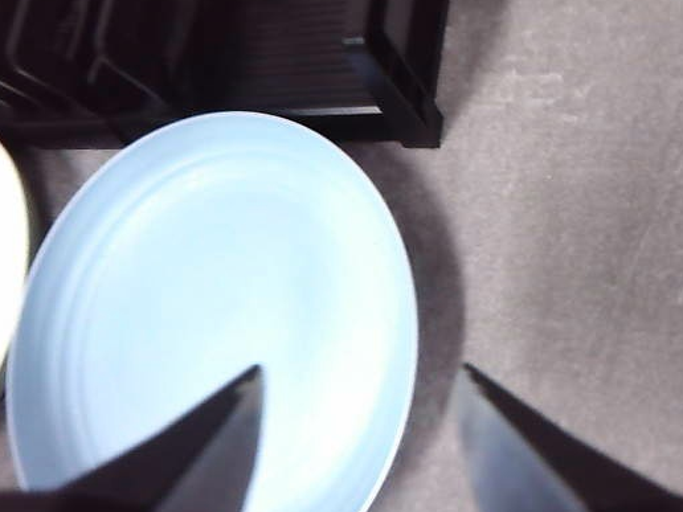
### In the actual world, the spot at pixel column 294, row 8 is how far from the spot at pixel column 285, row 193 (inches)? Tell me briefly.
Around 3.6 in.

### Compared with the spot at pixel column 285, row 193, is the spot at pixel column 40, row 199 farther from the camera? (yes/no)
yes

### Could you estimate how far the spot at pixel column 105, row 285 is from the camera (inches)? Answer in a sentence.
That's 12.0 in.

### Which is closer to where the photo was taken from, the spot at pixel column 294, row 8 or the spot at pixel column 99, row 29? Tell me briefly.
The spot at pixel column 99, row 29, I think.

### Depth of the spot at pixel column 535, row 383 from the viewer (inches)? Answer in a sentence.
That's 8.4 in.

### How far does the camera sit from the spot at pixel column 144, row 155 (inches)? Answer in a sentence.
I'd say 11.2 in.

